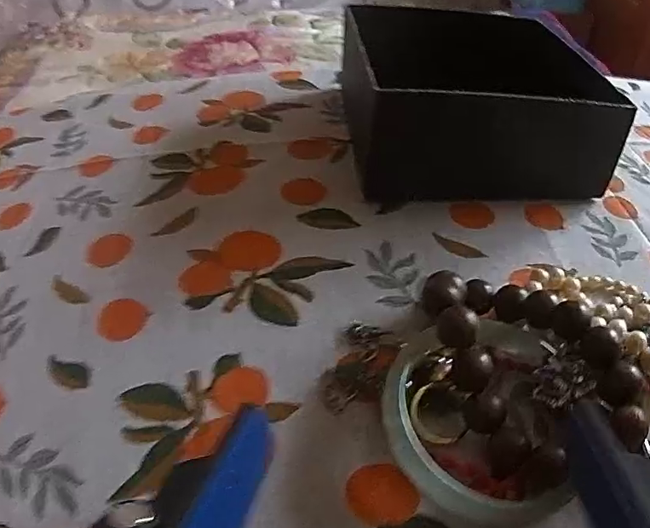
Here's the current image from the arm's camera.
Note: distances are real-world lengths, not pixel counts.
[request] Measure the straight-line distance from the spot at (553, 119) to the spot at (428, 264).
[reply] 85 mm
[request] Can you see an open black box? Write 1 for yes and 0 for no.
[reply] 1
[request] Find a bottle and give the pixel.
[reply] This photo doesn't show any bottle.
